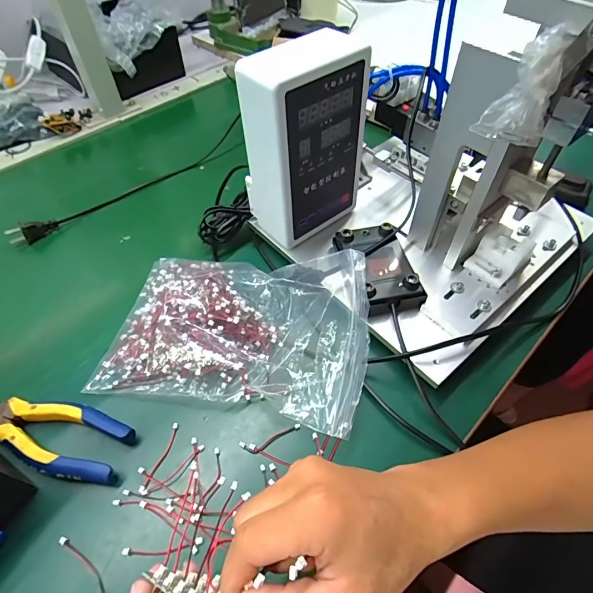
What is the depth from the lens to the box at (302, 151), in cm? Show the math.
Edges: (301, 36), (324, 228)
Real size parallel to the image plane ≈ 19.5 cm
Apparent size = √((324 - 301)² + (228 - 36)²) = 193 px
Focal length ≈ 390 px
Depth = focal length · real size / apparent size = 390 · 19.5 / 193 = 39.4 cm
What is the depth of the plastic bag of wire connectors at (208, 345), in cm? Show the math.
Edges: (83, 388), (362, 386)
Real size parallel to the image plane ≈ 26.6 cm
Apparent size = √((362 - 83)² + (388 - 386)²) = 279 px
Depth = focal length · real size / apparent size = 390 · 26.6 / 279 = 37.2 cm
